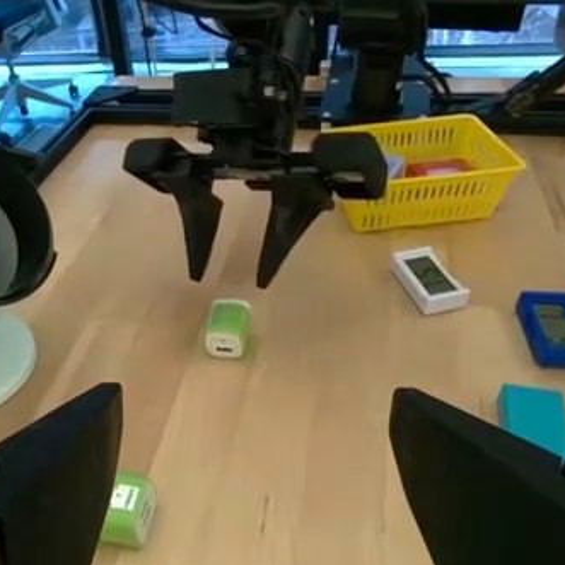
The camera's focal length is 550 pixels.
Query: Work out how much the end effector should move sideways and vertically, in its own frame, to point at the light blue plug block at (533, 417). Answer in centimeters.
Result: 18.5 to the right and 11.4 down
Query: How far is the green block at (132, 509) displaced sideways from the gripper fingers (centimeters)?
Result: 4.8 to the left
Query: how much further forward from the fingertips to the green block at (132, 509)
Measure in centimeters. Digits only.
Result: 13.9
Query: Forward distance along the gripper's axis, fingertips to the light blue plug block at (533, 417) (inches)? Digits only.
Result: 7.4
